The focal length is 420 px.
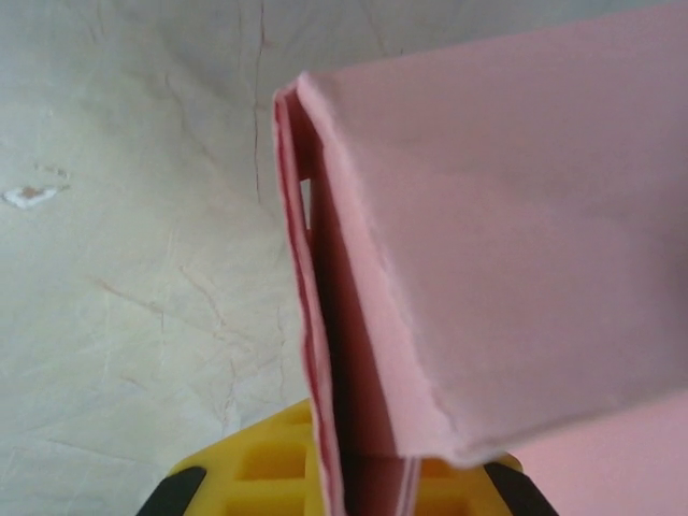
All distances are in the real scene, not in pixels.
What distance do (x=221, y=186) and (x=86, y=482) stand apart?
17.0 centimetres

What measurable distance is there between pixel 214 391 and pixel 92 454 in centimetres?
5.5

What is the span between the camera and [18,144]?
8.1 centimetres

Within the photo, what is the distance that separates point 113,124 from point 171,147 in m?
0.013

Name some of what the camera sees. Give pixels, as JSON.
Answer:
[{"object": "salmon-pink thin card paper box", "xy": [506, 216]}]

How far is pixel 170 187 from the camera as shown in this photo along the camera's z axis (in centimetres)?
10.5

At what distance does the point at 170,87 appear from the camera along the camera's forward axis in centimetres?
8.8

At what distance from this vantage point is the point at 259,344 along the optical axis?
0.182 m

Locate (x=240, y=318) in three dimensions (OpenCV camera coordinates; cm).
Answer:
(-3.7, 2.3, 16.0)

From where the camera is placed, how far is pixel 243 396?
210mm

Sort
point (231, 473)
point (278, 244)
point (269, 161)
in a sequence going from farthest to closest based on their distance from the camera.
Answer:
point (278, 244) > point (269, 161) > point (231, 473)

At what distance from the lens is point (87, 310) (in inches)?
4.73

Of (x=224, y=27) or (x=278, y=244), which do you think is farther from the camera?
(x=278, y=244)

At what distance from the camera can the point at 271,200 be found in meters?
0.125

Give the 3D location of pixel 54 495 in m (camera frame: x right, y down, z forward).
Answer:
(-0.127, 0.106, 0.188)

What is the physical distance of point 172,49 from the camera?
3.26 inches

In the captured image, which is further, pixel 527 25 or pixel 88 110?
pixel 527 25

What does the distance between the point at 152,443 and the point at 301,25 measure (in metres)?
0.192
